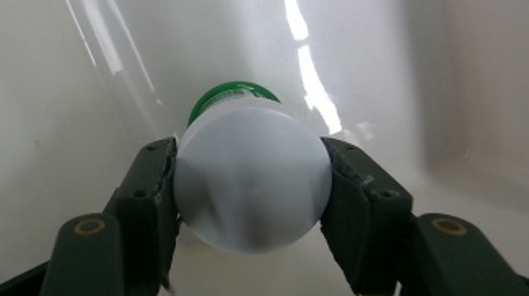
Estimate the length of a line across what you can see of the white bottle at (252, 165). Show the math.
True size: about 3.7 cm
Edge pixels: (194, 230), (296, 118)
Apparent size = sqrt((296 - 194)^2 + (230 - 118)^2) = 151 px
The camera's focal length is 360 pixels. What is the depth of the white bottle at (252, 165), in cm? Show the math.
Distance = focal length * true size / apparent size = 360 * 3.7 / 151 = 8.8 cm
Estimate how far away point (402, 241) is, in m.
0.07
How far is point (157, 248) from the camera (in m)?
0.07
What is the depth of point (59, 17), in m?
0.15
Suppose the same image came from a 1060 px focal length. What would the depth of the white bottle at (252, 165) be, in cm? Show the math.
Distance = focal length * true size / apparent size = 1060 * 3.7 / 151 = 26.0 cm
